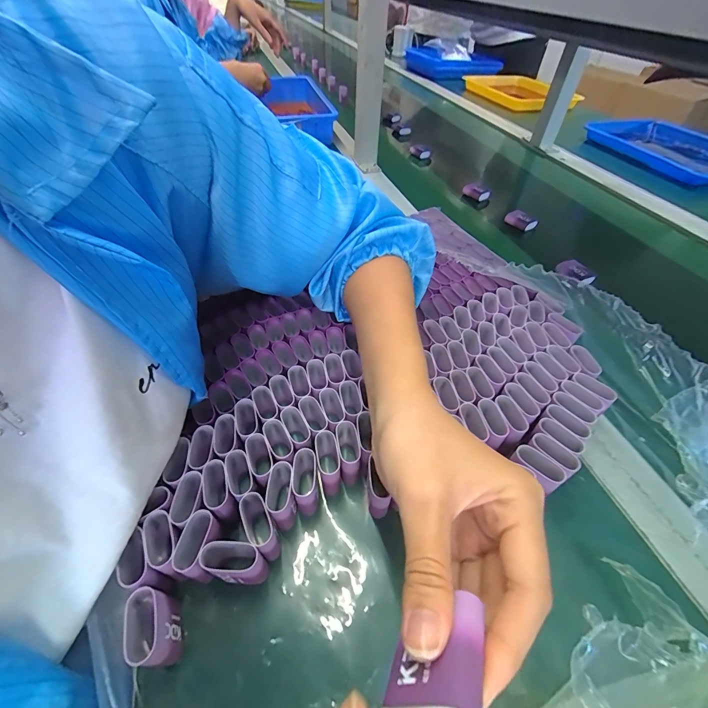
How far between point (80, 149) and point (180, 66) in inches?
2.89

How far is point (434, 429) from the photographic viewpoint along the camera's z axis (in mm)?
176

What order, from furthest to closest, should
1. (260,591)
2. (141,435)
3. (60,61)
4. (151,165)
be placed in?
1. (260,591)
2. (141,435)
3. (151,165)
4. (60,61)

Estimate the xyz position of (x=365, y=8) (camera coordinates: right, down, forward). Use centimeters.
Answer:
(1.8, -56.4, 56.6)

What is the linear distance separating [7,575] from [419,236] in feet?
1.112

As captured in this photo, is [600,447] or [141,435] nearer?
[141,435]

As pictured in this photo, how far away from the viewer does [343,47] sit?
1860mm

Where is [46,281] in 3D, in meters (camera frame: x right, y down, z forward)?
(-0.139, -0.033, 0.157)

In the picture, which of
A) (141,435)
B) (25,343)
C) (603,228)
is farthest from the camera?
(603,228)

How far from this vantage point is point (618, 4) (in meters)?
0.345

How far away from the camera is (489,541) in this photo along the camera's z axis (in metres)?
0.165

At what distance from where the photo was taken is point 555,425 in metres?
0.271

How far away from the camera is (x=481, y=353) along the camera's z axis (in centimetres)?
32.0

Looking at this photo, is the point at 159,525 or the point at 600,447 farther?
the point at 600,447

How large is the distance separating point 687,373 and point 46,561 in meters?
0.463

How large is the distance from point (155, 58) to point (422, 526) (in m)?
0.248

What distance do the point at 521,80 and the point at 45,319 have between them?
1546 mm

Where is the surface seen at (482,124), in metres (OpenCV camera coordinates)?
(0.370, -0.662, 1.001)

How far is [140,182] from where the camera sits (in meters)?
0.177

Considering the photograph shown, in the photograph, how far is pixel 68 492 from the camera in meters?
0.185

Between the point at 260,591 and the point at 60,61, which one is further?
the point at 260,591

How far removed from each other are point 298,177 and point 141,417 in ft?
0.623

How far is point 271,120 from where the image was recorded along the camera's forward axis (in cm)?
23.2
